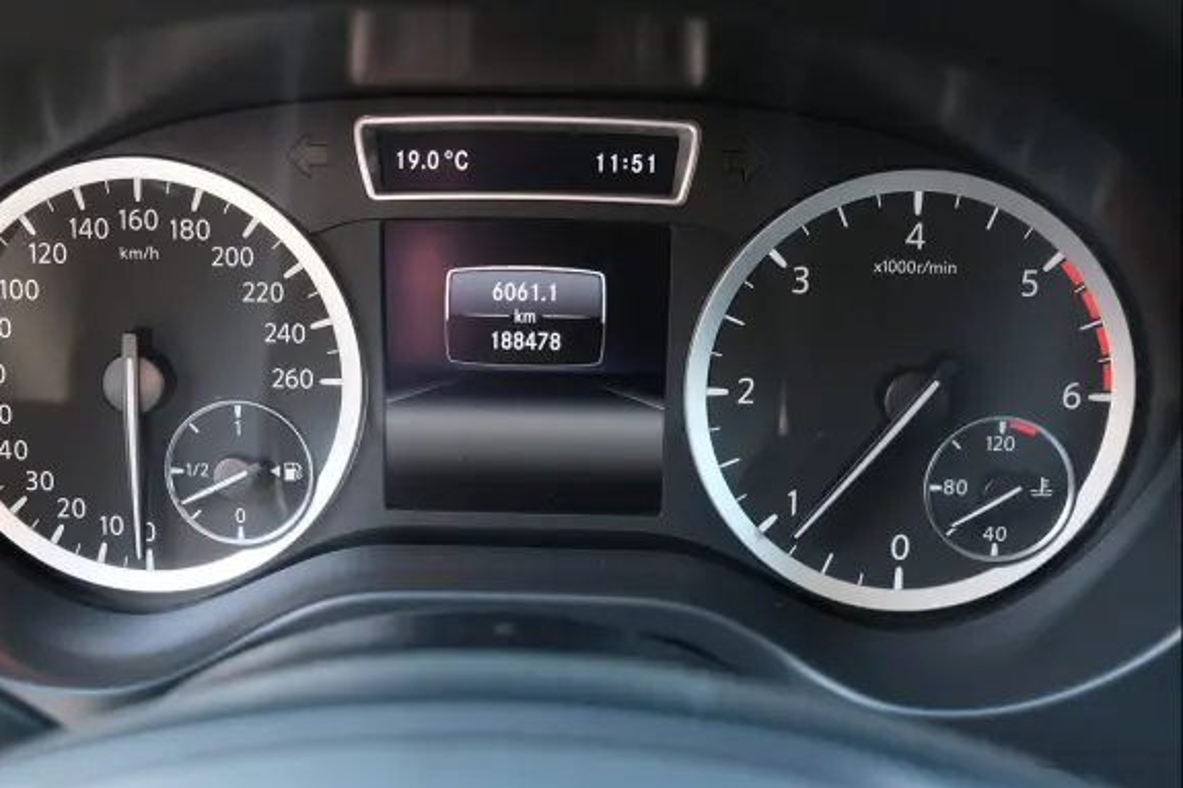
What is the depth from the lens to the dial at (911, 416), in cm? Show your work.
Edge pixels: (684, 391), (1137, 391)
True span across the line of sight ≈ 11.8 cm
Span in pixels = 1137 - 684 = 453 px
Focal length ≈ 1460 px
Distance from the camera = focal length * true span / span in pixels = 1460 * 11.8 / 453 = 38.0 cm
